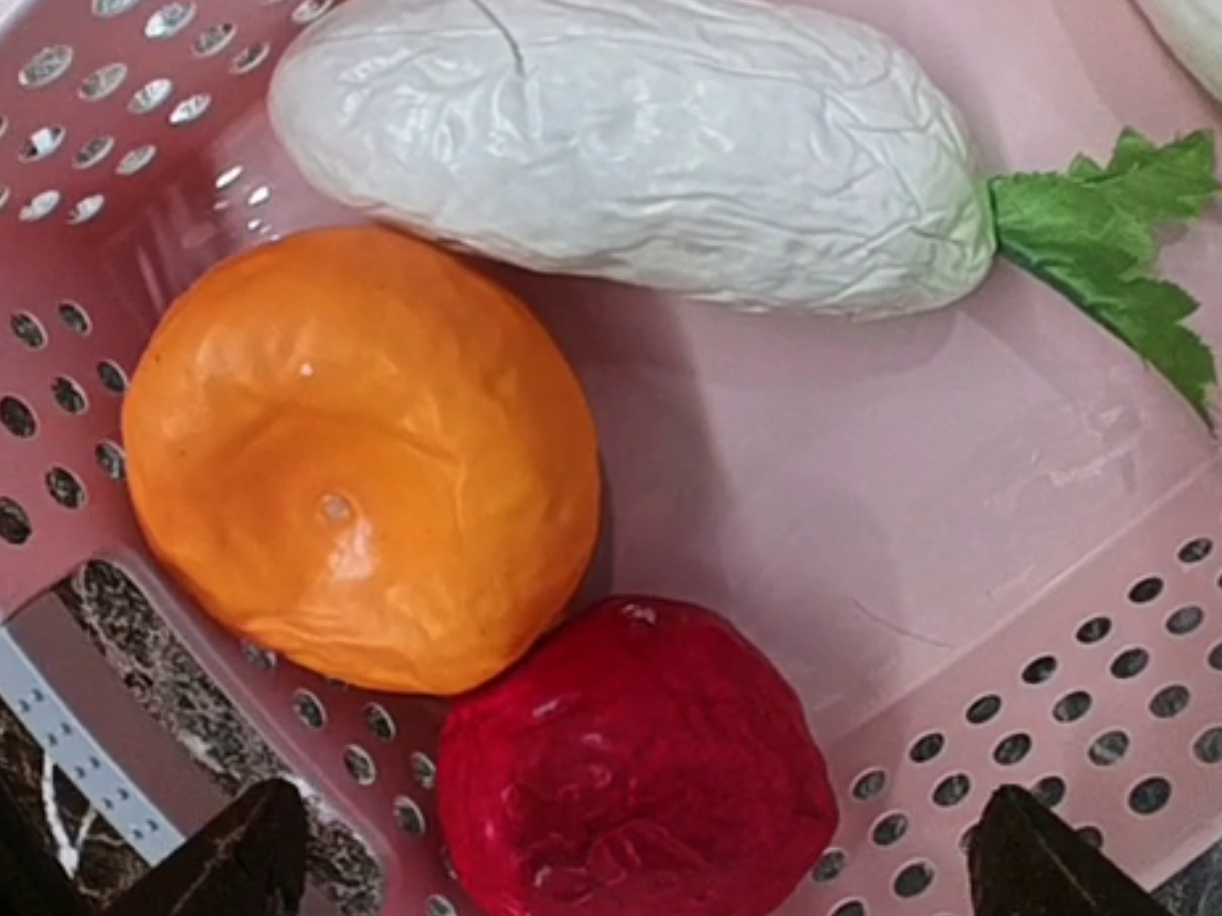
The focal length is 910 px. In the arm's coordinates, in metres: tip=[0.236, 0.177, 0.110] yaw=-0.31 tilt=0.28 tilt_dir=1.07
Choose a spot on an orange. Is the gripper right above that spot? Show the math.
Orange: at (360, 436)
Spot straight below the gripper: (625, 647)
Error right in the picture ≈ -0.038 m
Error up in the picture ≈ 0.038 m
Picture right, in the arm's axes = (cos(yaw), sin(yaw)) = (cos(-0.31), sin(-0.31)) = (0.952, -0.305)
Picture up, in the arm's axes = (-sin(yaw), cos(yaw)) = (0.305, 0.952)
Move = error right · picture right + error up · picture up = -0.038 · (0.952, -0.305) + 0.038 · (0.305, 0.952) = (-0.025, 0.048) m
Target = tip + move = (0.236, 0.177) + (-0.025, 0.048) = (0.211, 0.225) m
Distance to move = √((-0.025)² + 0.048²) = 0.054 m
Lined up (within 0.02 m)? 0.054 ≥ 0.02, so no
